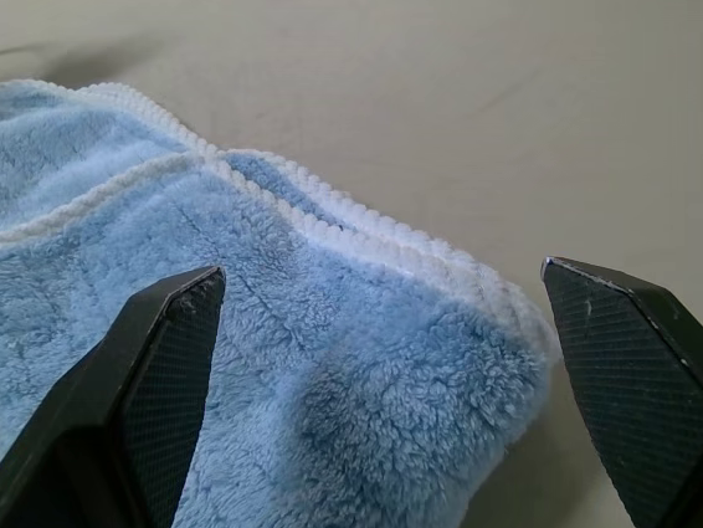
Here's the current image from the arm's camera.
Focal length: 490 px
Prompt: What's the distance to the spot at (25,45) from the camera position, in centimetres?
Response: 35.5

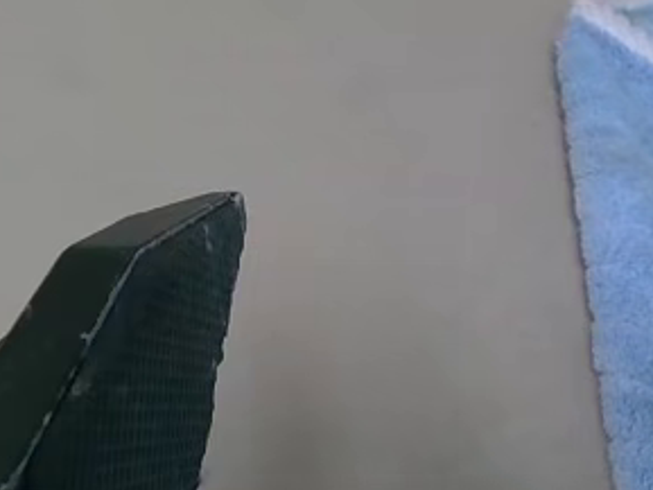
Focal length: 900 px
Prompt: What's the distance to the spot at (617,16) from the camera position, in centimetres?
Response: 29.1

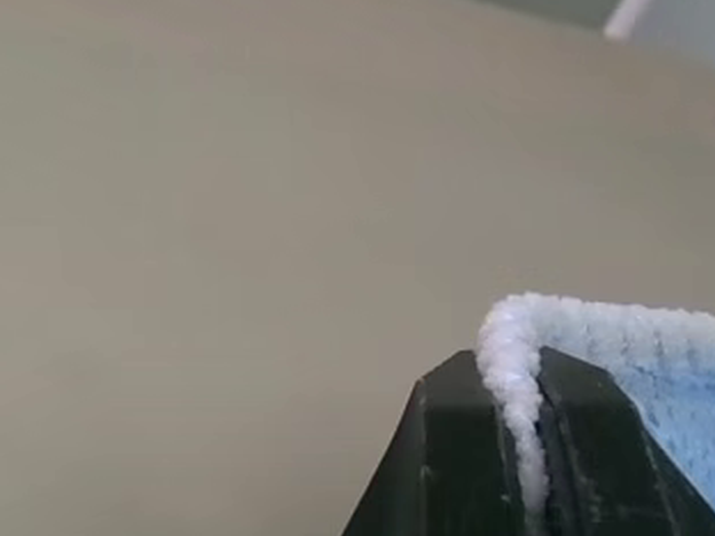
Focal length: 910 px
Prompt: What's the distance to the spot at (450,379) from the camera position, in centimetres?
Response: 8.5

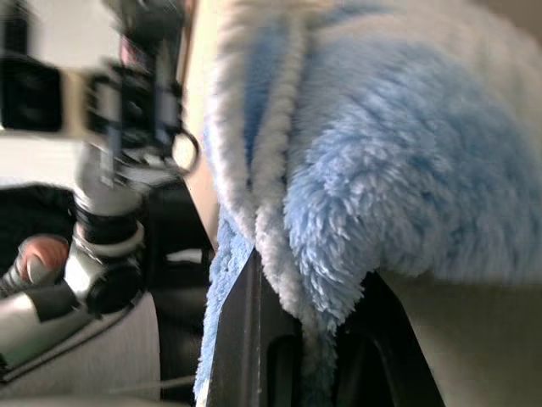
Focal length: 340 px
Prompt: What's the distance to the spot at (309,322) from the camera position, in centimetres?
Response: 6.0

